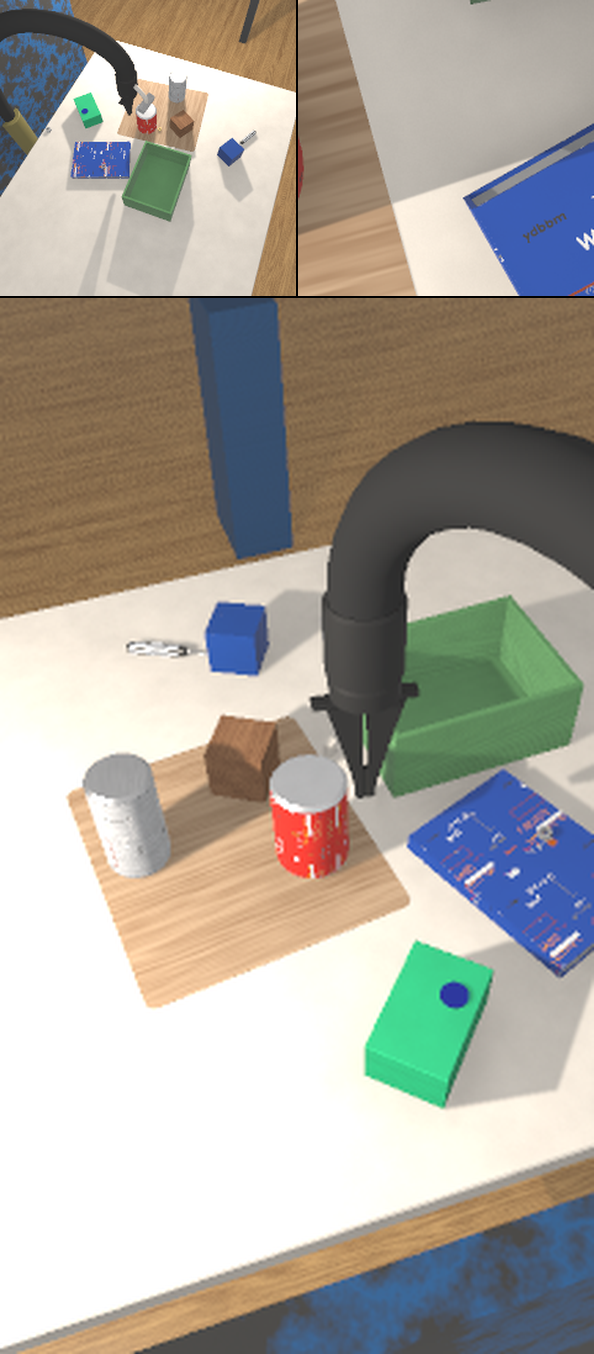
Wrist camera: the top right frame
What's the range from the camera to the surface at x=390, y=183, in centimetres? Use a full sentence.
The estimated depth of the surface at x=390, y=183 from the camera is 23.7 centimetres.

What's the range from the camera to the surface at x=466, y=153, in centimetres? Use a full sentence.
The estimated depth of the surface at x=466, y=153 from the camera is 24.0 centimetres.

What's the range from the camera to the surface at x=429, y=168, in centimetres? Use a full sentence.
The estimated depth of the surface at x=429, y=168 from the camera is 23.8 centimetres.

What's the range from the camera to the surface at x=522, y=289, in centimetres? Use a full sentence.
The estimated depth of the surface at x=522, y=289 from the camera is 22.8 centimetres.

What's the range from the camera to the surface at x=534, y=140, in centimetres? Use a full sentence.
The estimated depth of the surface at x=534, y=140 from the camera is 24.2 centimetres.

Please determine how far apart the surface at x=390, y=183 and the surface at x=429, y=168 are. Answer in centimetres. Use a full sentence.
The distance of the surface at x=390, y=183 from the surface at x=429, y=168 is about 1.6 centimetres.

